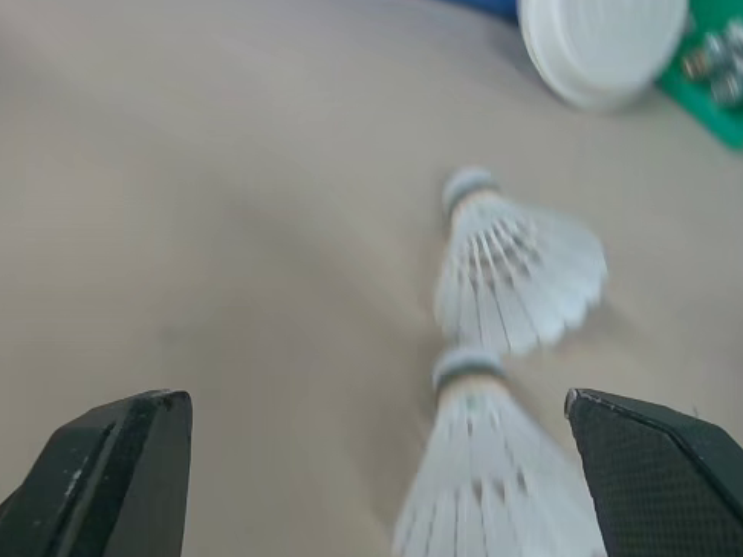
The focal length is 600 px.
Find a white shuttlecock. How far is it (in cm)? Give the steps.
Pixel: (525, 270)
Edges: (445, 258), (606, 271)
Size in pixels = √((606 − 445)² + (271 − 258)²) = 162 px
Physical size ≈ 5.9 cm
Distance from the camera = focal length × physical size ÷ size in pixels = 600 × 5.9 ÷ 162 = 21.9 cm
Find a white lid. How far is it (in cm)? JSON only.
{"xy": [603, 40], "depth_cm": 30.6}
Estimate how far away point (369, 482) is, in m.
0.18
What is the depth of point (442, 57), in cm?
31.3
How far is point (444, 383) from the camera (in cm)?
19.9
